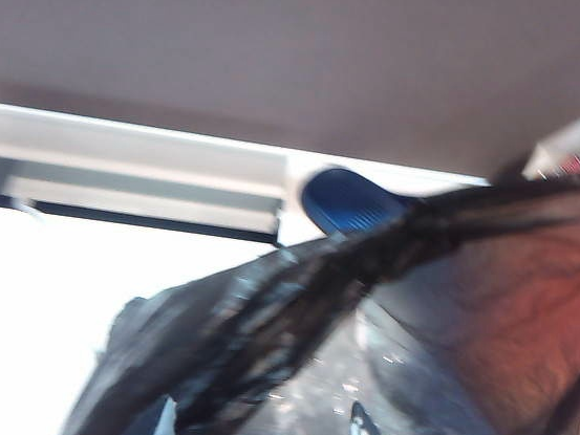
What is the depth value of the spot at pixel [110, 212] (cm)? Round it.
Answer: 58
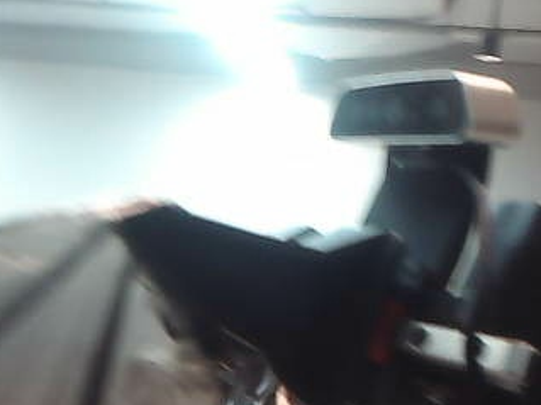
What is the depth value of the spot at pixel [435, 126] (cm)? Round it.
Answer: 27
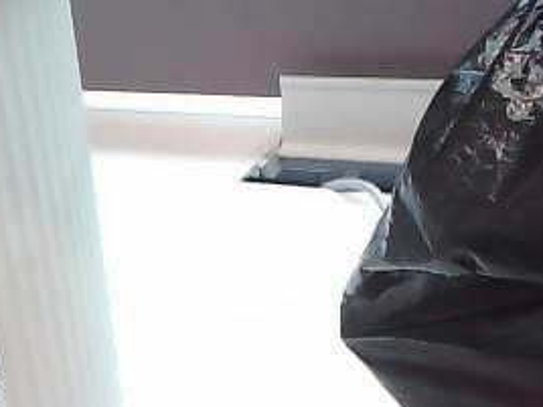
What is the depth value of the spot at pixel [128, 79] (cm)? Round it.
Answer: 87
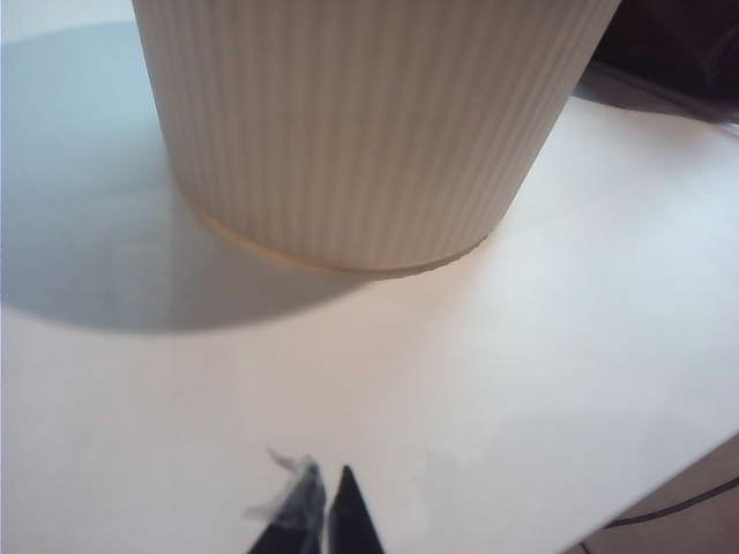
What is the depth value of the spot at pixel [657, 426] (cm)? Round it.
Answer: 21
